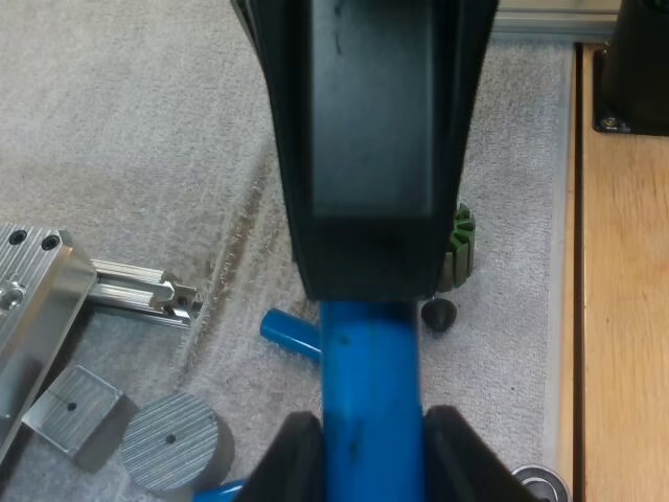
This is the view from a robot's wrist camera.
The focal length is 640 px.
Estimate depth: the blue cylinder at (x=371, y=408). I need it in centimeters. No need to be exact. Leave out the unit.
9
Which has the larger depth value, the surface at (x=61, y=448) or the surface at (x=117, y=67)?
surface at (x=117, y=67)
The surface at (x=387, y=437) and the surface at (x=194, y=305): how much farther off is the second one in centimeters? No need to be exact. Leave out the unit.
30
